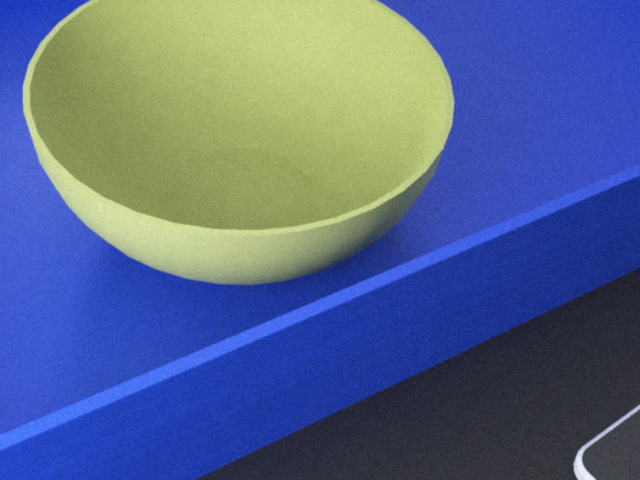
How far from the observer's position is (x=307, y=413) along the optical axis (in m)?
0.473

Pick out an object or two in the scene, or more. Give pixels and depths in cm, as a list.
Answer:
- bowl (238,129): 59.9 cm

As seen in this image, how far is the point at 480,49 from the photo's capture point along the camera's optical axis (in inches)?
26.67

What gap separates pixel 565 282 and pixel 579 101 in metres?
0.162

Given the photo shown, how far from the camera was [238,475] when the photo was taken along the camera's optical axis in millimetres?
461

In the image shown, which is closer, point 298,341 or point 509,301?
point 298,341

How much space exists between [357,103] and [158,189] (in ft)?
0.374

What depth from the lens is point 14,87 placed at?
24.55 inches

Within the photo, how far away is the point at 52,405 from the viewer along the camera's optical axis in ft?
1.561

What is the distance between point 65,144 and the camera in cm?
53.4

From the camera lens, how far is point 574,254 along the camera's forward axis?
0.512 metres

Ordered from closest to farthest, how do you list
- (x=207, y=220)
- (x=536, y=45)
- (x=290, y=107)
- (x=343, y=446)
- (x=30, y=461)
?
(x=30, y=461), (x=343, y=446), (x=207, y=220), (x=290, y=107), (x=536, y=45)

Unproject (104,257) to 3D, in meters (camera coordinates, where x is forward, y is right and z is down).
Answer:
(0.538, -0.105, 0.008)

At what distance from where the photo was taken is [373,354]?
471 millimetres

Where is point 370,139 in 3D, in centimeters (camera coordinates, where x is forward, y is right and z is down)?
(57.6, 2.6, -5.2)

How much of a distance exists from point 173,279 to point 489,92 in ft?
0.760

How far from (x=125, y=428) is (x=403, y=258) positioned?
192 millimetres

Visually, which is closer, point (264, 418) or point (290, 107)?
point (264, 418)
